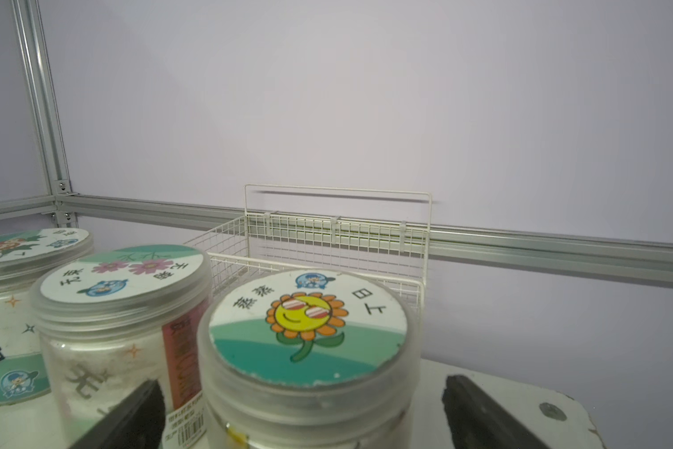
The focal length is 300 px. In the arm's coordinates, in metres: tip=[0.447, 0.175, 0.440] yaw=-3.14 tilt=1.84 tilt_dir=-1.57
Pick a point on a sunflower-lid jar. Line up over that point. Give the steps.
Sunflower-lid jar: at (307, 332)
Spot straight below the gripper: (303, 393)
Gap right in the picture ≈ 0.001 m
Gap up in the picture ≈ 0.011 m
Picture right, in the arm's axes = (cos(yaw), sin(yaw)) = (cos(-3.14), sin(-3.14)) = (-1.000, -0.002)
Picture up, in the arm's axes = (-sin(yaw), cos(yaw)) = (0.002, -1.000)
Move = gap right · picture right + gap up · picture up = 0.001 · (-1.000, -0.002) + 0.011 · (0.002, -1.000) = (-0.001, -0.011) m
New position = tip + move = (0.447, 0.175) + (-0.001, -0.011) = (0.446, 0.164) m
Distance to move = √((-0.001)² + (-0.011)²) = 0.011 m
Lined up already (within 0.02 m)? 0.011 < 0.02, so yes
